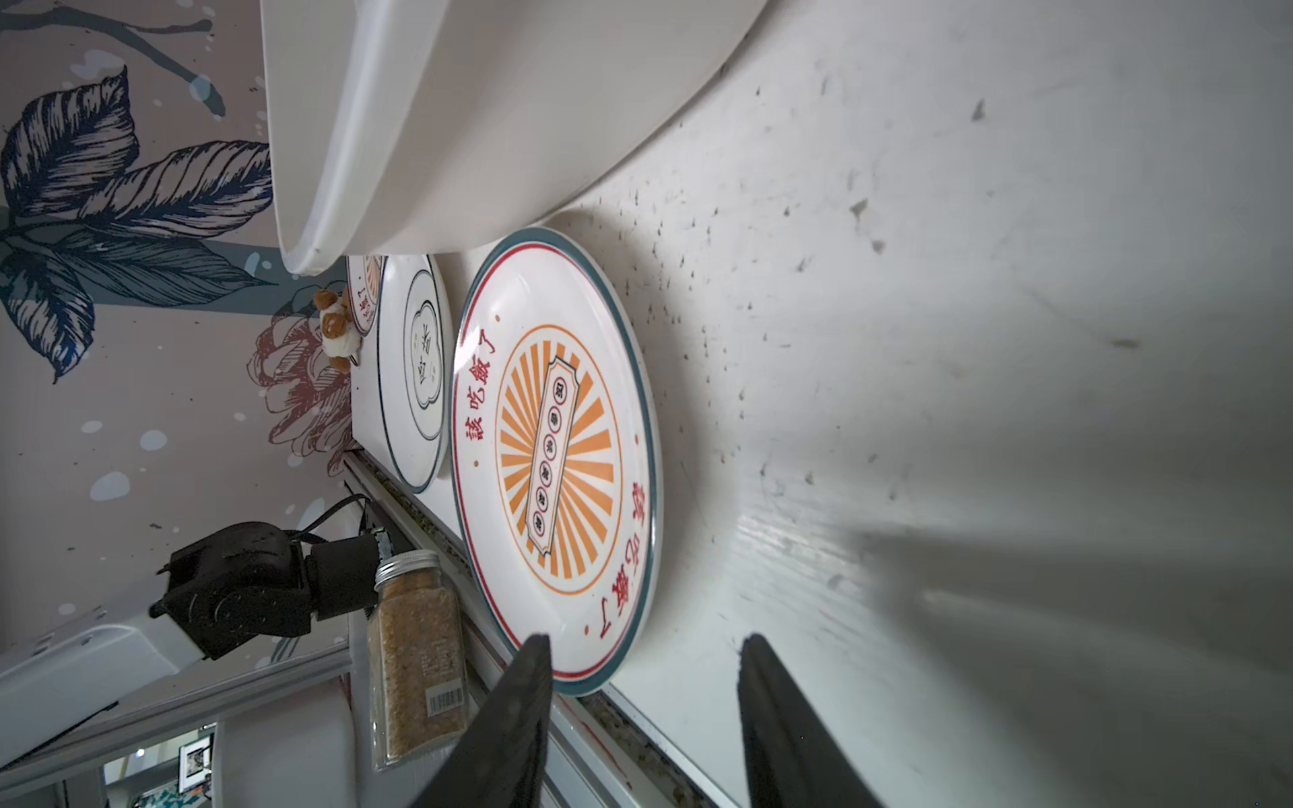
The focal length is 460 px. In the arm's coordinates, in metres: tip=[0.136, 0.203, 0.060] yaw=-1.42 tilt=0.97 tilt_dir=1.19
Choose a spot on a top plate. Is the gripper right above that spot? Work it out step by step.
Top plate: at (554, 416)
Where the gripper would land: (773, 590)
Error right in the picture ≈ -0.107 m
Error up in the picture ≈ 0.040 m
Picture right, in the arm's axes = (cos(yaw), sin(yaw)) = (cos(-1.42), sin(-1.42)) = (0.150, -0.989)
Picture up, in the arm's axes = (-sin(yaw), cos(yaw)) = (0.989, 0.150)
Move = error right × picture right + error up × picture up = -0.107 × (0.150, -0.989) + 0.040 × (0.989, 0.150) = (0.024, 0.112) m
New position = tip + move = (0.136, 0.203) + (0.024, 0.112) = (0.160, 0.315) m
Distance to move = √(0.024² + 0.112²) = 0.115 m
Lined up (within 0.02 m)? 0.115 ≥ 0.02, so no
